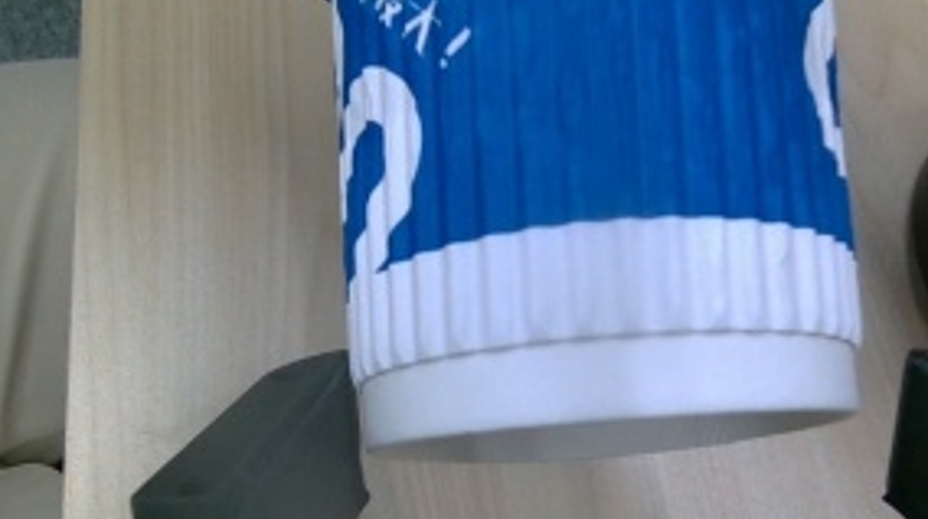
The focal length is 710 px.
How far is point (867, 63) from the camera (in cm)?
21.6
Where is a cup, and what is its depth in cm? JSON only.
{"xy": [602, 305], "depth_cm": 6.1}
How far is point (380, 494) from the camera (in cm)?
17.4
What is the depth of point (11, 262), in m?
0.286
